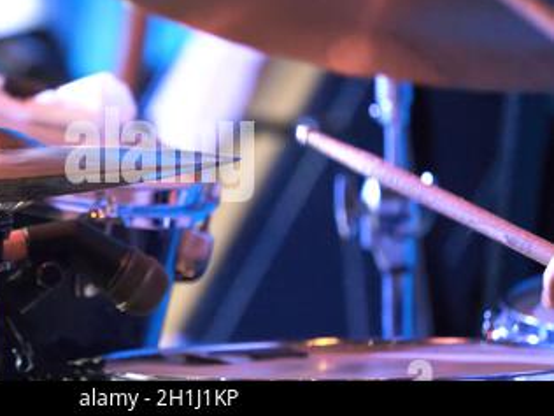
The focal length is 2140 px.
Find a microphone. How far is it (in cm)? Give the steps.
Position in the image: (95, 262)
Opposite edges: (14, 230), (165, 290)
Span in pixels = √((165 − 14)² + (290 − 230)²) = 162 px
Real span ≈ 13.8 cm
Depth = focal length × real span / span in pixels = 2140 × 13.8 / 162 = 182.3 cm
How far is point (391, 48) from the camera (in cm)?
240.6
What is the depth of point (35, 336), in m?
1.939
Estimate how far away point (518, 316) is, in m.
2.035
